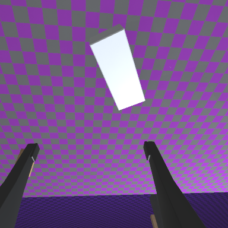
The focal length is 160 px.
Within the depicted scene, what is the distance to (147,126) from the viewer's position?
262mm

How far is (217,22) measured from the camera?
0.178 meters

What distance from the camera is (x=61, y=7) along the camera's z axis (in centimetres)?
14.8

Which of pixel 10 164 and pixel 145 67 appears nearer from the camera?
pixel 145 67

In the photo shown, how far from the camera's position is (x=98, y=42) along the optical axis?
0.145 metres

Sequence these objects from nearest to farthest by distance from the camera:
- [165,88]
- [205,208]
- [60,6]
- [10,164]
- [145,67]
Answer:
1. [60,6]
2. [145,67]
3. [165,88]
4. [10,164]
5. [205,208]

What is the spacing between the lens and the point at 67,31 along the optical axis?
0.161m

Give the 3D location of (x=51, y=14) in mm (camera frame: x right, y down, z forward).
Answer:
(-62, -99, 150)

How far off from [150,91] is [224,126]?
160 millimetres

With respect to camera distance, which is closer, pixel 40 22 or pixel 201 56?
pixel 40 22

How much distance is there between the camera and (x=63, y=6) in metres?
0.147

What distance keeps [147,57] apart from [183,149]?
0.207 metres

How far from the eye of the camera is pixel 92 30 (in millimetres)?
164

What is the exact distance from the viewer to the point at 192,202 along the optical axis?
213.9cm

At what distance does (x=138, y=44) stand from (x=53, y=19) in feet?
0.309

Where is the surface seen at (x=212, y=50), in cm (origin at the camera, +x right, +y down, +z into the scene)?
(11.6, -7.6, 19.7)

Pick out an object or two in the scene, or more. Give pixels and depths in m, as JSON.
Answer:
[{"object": "box", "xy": [117, 66], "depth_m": 0.162}]

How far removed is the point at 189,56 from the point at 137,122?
11.4 cm
